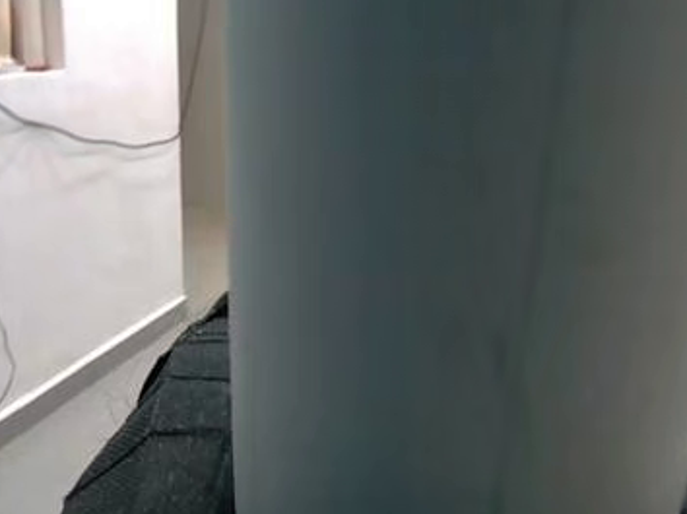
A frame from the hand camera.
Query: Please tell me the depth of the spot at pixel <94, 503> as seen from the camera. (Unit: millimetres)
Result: 63
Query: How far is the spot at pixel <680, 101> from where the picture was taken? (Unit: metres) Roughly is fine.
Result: 0.05
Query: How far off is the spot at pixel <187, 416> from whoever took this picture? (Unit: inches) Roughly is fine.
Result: 3
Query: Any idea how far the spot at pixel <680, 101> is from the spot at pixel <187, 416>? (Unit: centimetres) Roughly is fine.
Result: 5
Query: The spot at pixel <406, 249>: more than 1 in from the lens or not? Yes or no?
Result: yes
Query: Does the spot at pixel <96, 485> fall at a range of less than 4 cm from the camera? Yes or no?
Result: no
